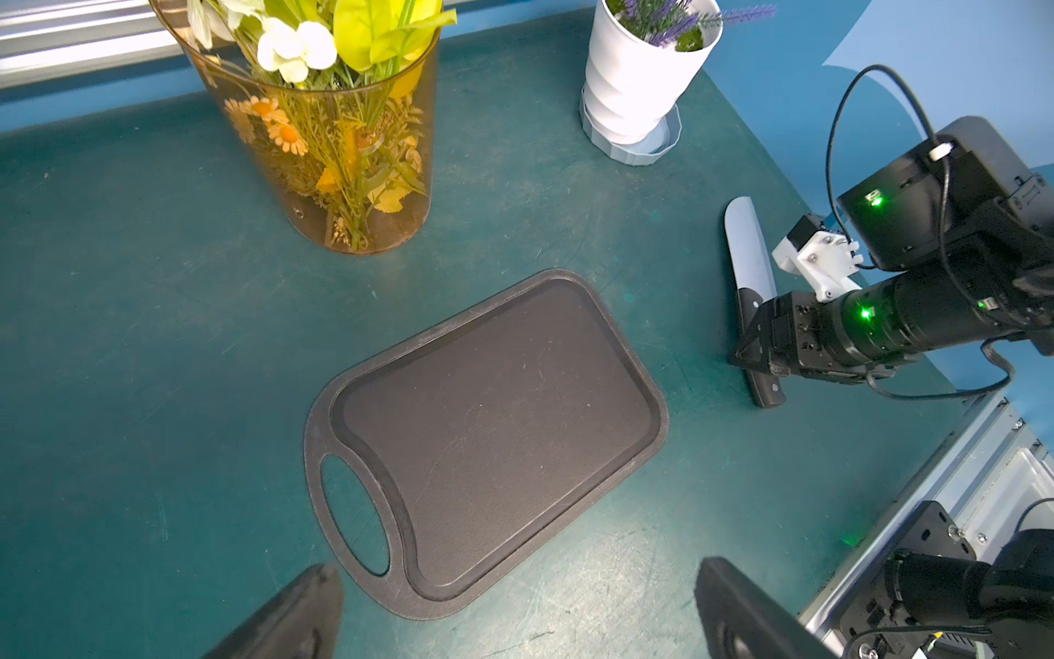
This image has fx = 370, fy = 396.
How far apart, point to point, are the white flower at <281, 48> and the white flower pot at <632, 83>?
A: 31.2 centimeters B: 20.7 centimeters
A

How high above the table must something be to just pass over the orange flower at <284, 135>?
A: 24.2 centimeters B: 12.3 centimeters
B

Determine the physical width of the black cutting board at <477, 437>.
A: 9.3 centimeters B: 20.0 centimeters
B

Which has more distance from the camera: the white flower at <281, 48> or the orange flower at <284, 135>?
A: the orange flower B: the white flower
A

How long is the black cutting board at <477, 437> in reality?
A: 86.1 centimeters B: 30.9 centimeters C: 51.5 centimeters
B

